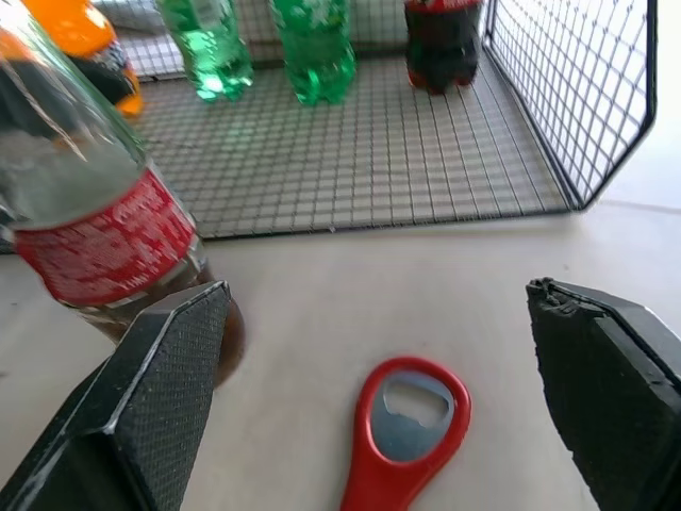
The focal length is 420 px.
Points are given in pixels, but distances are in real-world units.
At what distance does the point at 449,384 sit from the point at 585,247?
0.359 ft

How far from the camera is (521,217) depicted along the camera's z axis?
0.786 feet

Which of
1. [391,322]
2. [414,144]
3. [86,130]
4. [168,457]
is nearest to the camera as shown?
[168,457]

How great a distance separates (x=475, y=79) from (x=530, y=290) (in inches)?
12.24

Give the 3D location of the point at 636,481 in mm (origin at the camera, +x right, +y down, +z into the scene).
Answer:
(45, 34, 64)

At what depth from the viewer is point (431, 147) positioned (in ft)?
0.981

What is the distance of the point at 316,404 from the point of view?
181mm

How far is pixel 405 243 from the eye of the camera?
238 millimetres

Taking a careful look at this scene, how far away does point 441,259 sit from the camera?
22.7 cm

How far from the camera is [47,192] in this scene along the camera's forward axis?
0.392ft

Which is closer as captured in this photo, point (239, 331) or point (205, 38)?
point (239, 331)

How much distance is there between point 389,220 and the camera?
25.2 cm

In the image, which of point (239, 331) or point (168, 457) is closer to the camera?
point (168, 457)

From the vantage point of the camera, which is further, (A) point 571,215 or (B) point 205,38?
(B) point 205,38

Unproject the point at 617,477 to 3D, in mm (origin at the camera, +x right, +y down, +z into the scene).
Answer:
(45, 36, 68)

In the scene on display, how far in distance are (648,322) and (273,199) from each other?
238mm

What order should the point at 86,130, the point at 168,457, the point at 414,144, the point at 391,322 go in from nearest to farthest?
the point at 168,457
the point at 86,130
the point at 391,322
the point at 414,144

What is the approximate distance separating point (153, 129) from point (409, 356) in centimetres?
31.6

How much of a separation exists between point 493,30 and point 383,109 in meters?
0.138

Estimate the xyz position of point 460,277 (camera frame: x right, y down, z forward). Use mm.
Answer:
(63, 10, 217)

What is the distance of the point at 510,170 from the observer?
268 millimetres

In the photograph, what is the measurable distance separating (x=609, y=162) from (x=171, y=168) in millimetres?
295

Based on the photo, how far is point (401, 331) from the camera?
0.200 metres
